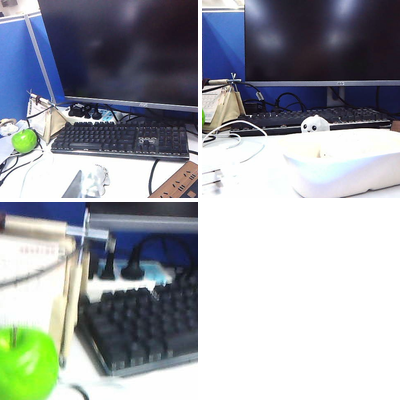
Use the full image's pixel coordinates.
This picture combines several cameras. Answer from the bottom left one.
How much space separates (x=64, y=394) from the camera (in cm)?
32.3

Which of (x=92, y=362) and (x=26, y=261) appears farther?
(x=92, y=362)

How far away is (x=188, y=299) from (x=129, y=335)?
0.126 metres

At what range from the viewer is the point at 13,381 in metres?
0.247

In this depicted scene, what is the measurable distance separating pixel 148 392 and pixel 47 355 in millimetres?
132

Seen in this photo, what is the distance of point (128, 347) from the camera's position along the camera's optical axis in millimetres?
352

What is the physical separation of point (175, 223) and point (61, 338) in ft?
0.713

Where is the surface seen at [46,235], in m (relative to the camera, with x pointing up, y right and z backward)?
(0.073, -0.059, -0.338)

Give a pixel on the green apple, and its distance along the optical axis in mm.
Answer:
(13, 368), 248 mm

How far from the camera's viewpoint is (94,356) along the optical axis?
37.9 centimetres

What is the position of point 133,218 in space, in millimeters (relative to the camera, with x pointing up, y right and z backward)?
(108, 46, -401)

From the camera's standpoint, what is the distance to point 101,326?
0.375 meters

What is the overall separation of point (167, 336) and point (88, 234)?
0.501 ft

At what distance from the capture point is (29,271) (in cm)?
34.0

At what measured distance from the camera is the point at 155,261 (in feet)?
1.895

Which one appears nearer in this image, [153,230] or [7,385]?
[7,385]

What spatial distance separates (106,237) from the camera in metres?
0.332

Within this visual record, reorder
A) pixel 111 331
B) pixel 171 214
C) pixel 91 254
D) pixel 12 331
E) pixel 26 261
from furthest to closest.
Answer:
pixel 91 254 → pixel 171 214 → pixel 111 331 → pixel 26 261 → pixel 12 331
